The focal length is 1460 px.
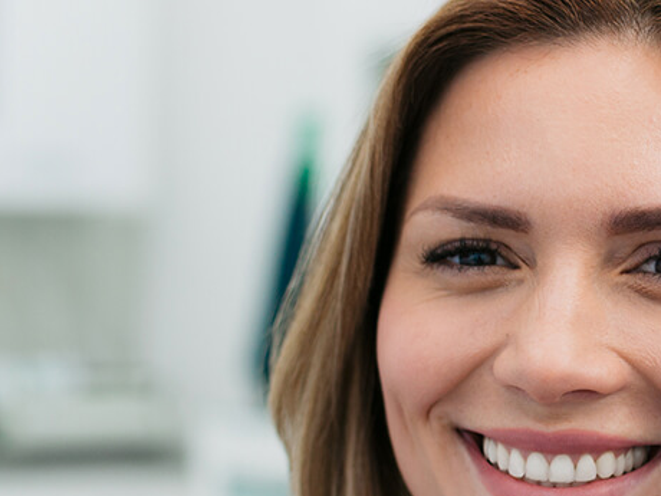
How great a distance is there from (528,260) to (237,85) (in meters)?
2.58

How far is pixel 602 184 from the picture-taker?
0.66 meters

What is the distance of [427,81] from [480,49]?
0.10 feet

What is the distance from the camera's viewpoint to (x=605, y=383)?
2.17 ft

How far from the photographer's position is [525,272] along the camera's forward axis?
0.70 metres

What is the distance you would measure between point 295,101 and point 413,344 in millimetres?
2313

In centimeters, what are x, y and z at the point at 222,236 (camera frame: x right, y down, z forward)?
(-24, -3, 328)

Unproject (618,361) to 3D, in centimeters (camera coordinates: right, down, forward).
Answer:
(12, 5, 67)

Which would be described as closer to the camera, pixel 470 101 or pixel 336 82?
pixel 470 101

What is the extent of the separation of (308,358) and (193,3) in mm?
2716

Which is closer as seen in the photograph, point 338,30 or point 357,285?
point 357,285

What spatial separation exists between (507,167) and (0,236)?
3037 millimetres

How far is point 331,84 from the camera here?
2.82 m

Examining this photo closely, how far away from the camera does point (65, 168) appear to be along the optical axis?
3175 millimetres

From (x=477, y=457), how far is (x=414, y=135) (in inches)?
6.4

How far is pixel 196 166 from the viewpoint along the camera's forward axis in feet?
11.2

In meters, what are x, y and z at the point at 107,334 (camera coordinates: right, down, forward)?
(-0.58, 0.22, 3.77)

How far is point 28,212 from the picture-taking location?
3586 mm

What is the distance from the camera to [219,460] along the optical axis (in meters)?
2.53

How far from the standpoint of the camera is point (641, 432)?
2.22 feet

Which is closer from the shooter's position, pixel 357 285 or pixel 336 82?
pixel 357 285
